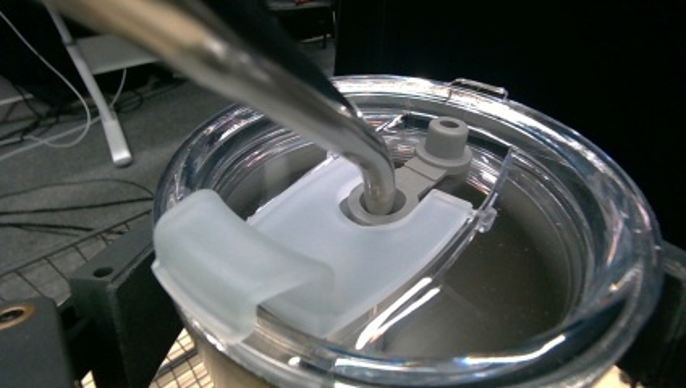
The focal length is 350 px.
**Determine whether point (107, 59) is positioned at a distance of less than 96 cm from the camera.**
No.

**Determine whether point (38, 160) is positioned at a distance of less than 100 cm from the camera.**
No.

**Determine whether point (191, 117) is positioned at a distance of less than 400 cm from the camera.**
Yes.

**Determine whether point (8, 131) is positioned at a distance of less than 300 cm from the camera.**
Yes.

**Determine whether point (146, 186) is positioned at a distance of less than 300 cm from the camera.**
Yes.

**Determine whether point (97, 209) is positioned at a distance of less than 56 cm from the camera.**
No.

